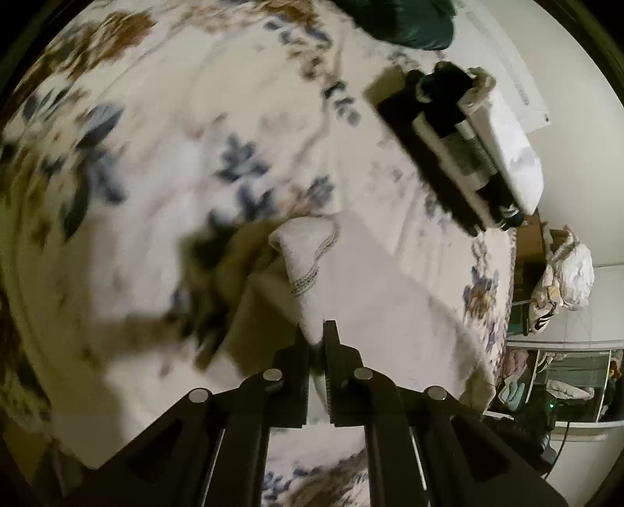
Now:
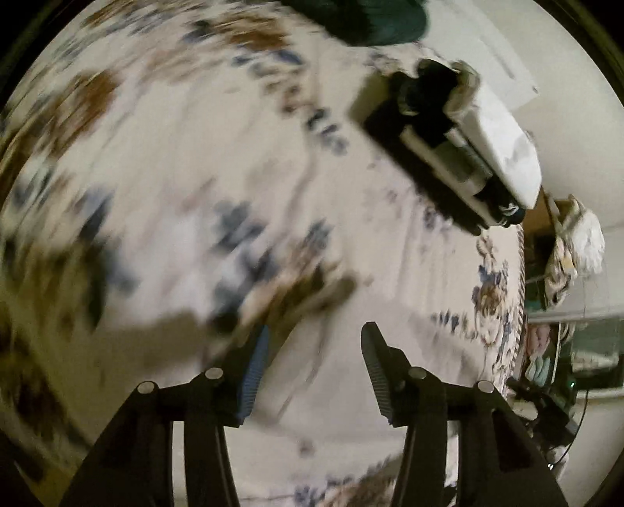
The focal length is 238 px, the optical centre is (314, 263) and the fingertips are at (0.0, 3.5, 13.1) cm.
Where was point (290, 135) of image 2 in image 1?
[307, 96]
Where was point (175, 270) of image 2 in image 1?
[169, 190]
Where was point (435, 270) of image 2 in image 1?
[431, 257]
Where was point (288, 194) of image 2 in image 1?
[296, 146]
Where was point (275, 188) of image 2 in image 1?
[284, 138]
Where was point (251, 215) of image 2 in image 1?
[257, 155]
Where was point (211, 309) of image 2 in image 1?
[199, 236]
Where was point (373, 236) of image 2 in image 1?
[374, 206]
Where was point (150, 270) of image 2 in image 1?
[143, 186]
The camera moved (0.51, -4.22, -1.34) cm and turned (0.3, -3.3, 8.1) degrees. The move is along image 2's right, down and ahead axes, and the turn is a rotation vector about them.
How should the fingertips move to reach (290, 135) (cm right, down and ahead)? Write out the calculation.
Match in image 1: (307, 96)
Lens distortion: too large to triangulate
Depth by eye ≈ 23.2 cm
Right of the camera ≈ -2.6 cm
Down from the camera ≈ -14.0 cm
Offset = (right, down, depth) - fingertips = (-2.6, -14.0, 23.2) - (0.0, 3.5, 13.1) = (-2.6, -17.5, 10.1) cm
Is that point where the fingertips would close? no
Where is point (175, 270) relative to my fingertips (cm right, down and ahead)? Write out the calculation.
Match in image 1: (169, 190)
Lens distortion: too large to triangulate
Depth by eye ≈ 16.2 cm
Right of the camera ≈ -10.8 cm
Down from the camera ≈ 0.6 cm
Offset = (right, down, depth) - fingertips = (-10.8, 0.6, 16.2) - (0.0, 3.5, 13.1) = (-10.8, -2.9, 3.1) cm
Is that point where the fingertips would close? no
